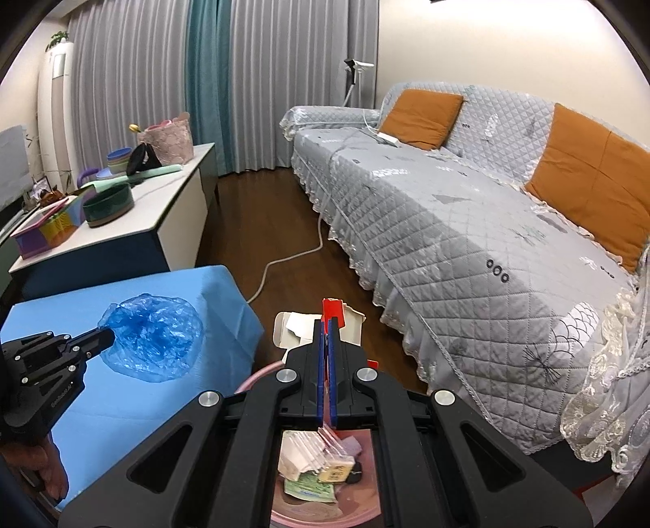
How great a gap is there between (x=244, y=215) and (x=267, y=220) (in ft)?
0.546

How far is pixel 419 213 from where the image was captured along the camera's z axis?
48.4 cm

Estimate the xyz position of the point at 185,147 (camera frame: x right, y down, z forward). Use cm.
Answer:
(-55.3, -47.2, 79.5)

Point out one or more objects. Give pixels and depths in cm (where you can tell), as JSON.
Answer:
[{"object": "white-topped low cabinet", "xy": [171, 211], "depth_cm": 49.2}, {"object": "white cable", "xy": [292, 257]}, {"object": "torn red-and-white cardboard carton", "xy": [325, 321], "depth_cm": 12.6}, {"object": "dark green bowl", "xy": [108, 207]}, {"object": "long grey quilted sofa", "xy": [467, 228], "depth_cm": 39.3}]

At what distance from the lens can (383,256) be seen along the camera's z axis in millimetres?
644

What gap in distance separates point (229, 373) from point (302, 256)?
0.704 meters

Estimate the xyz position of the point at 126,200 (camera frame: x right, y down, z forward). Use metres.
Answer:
(-0.468, -0.156, 0.435)

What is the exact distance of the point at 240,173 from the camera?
6.819 ft

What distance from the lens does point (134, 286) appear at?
38.9 centimetres

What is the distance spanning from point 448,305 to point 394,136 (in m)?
1.139

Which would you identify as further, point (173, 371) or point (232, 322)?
point (232, 322)

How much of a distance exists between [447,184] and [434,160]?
1.118ft

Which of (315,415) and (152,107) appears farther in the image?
(152,107)

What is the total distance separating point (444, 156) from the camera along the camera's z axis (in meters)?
0.954

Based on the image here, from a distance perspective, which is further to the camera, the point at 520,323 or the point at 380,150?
the point at 380,150

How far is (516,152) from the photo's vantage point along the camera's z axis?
2.358ft

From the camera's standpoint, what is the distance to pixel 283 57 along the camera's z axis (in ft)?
5.085

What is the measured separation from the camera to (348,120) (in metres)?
1.577
